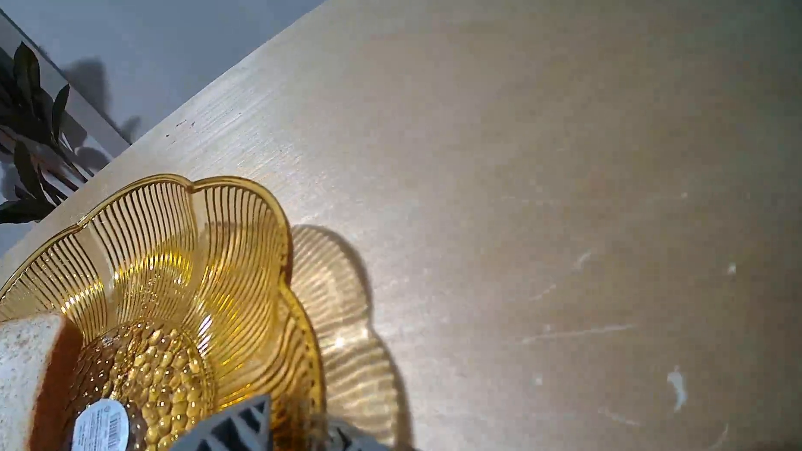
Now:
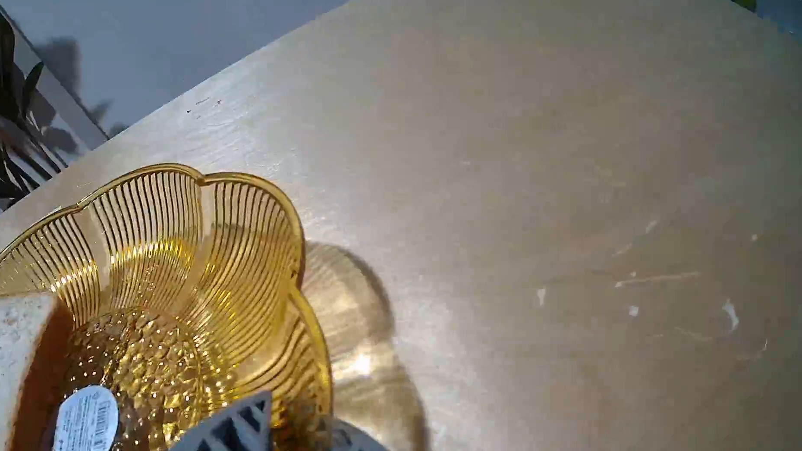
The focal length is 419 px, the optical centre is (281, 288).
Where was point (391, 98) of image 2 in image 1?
[351, 104]
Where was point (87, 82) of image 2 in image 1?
[115, 100]
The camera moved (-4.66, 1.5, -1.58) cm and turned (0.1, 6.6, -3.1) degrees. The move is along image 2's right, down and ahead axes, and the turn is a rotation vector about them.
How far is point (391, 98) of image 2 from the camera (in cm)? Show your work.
Match in image 1: (351, 104)
Lens distortion: small
Without the rotation = (351, 104) rotated by (-0.1, -6.6, 3.1) degrees = (312, 110)
Shift in x = 312 − 391 = -79 px
Pixels from centre = 312 − 281 = 31 px
Depth = (focal length × move right − pixels from centre × move ahead) ÷ shift = (419 × (-4.66) − 31 × (-1.58)) ÷ (-79) = (-1952.54 − (-48.98)) ÷ (-79) = -1903.56 ÷ (-79) = 24.1 cm
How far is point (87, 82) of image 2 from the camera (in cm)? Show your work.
Match in image 1: (115, 100)
Lens distortion: too large to triangulate
Depth by eye ≈ 155.4 cm
